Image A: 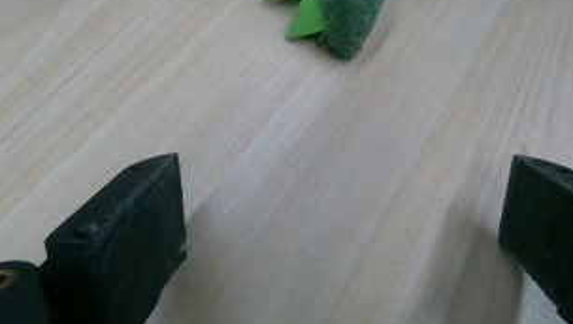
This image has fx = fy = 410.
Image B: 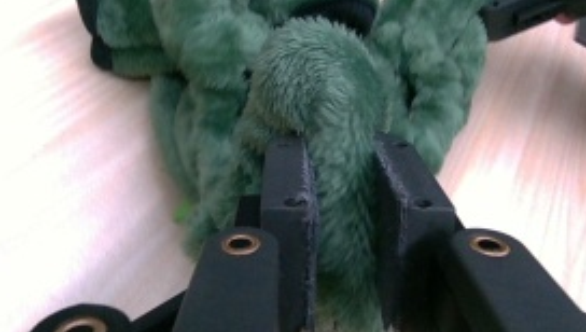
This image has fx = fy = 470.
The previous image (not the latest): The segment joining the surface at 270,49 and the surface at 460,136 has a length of 7 cm.
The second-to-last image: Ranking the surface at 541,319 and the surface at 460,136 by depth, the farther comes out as the surface at 460,136.
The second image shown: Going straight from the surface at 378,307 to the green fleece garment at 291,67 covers 5 cm.
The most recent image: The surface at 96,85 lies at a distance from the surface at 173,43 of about 7 cm.
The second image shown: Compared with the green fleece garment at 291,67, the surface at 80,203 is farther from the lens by 8 cm.
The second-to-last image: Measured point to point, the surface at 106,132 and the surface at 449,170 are 10 cm apart.
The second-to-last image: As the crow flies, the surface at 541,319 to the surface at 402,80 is 7 cm.
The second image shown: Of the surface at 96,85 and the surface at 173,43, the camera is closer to the surface at 173,43.
